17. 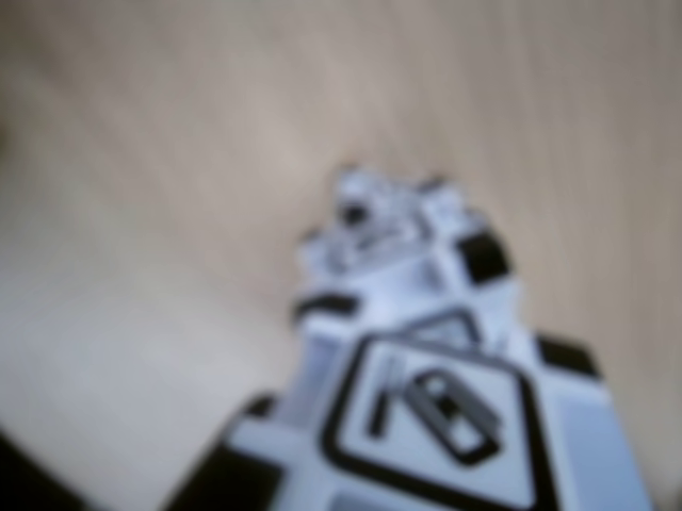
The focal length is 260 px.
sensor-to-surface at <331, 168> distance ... 14.4 cm
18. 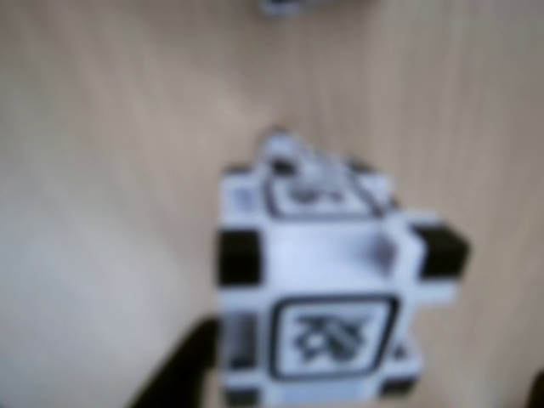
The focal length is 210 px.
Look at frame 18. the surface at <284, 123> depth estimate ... 11.7 cm
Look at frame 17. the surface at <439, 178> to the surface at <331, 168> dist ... 6.0 cm
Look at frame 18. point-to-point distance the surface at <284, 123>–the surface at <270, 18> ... 4.7 cm
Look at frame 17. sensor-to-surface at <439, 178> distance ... 14.7 cm
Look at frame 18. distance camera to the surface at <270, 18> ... 9.7 cm
